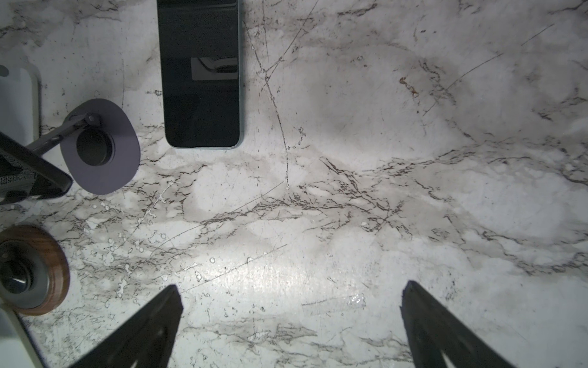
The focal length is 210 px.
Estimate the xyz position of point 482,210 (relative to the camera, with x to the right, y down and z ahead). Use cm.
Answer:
(15.3, 2.0, 18.2)

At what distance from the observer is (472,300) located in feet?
0.634

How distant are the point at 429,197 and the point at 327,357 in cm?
16.8

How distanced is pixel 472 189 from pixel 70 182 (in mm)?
303

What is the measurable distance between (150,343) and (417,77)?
22.0 cm

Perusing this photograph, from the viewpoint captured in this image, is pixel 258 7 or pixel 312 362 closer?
pixel 258 7

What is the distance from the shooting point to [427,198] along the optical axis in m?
0.183

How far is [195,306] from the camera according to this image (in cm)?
21.4

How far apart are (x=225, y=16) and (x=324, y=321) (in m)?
0.263

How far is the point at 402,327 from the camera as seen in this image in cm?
20.1

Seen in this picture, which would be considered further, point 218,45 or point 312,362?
point 312,362

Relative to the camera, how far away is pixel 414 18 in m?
0.164

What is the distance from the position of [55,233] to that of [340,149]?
0.992 feet

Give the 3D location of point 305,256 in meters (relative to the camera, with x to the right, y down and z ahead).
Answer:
(0.010, 0.062, 0.198)

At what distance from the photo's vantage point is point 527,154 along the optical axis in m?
0.174

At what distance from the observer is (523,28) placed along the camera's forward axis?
6.36 inches

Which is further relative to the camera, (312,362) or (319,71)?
(312,362)

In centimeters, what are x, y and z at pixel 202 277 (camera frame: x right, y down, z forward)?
(-9.0, 8.6, 20.9)

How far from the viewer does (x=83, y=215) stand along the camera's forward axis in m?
0.209

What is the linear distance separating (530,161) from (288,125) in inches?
7.56

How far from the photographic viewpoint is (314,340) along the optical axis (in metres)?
0.209
